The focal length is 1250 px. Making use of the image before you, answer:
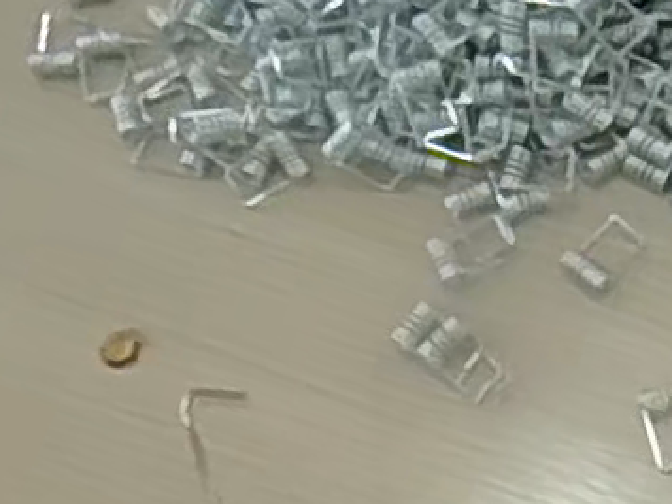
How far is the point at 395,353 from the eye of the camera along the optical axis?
0.342 meters

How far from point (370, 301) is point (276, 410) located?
39mm

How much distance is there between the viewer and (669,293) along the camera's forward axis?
335 millimetres

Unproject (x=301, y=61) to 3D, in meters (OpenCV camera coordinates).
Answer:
(-0.009, -0.056, 0.378)

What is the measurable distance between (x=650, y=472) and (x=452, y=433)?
0.174 feet

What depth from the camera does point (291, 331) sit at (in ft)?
1.155

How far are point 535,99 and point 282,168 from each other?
0.077 metres

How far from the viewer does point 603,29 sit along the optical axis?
35.0 centimetres

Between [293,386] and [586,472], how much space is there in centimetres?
8.3

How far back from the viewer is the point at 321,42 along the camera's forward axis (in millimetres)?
377

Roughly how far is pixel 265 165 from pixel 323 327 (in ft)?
0.183

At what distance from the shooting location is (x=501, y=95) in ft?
1.162

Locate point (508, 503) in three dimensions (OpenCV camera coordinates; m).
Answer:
(0.044, 0.064, 0.317)

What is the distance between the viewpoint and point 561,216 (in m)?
0.352

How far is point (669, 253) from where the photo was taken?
1.115 feet

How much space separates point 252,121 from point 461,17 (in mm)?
69

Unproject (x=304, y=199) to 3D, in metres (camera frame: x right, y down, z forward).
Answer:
(-0.008, -0.015, 0.372)

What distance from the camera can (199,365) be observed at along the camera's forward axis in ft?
1.162
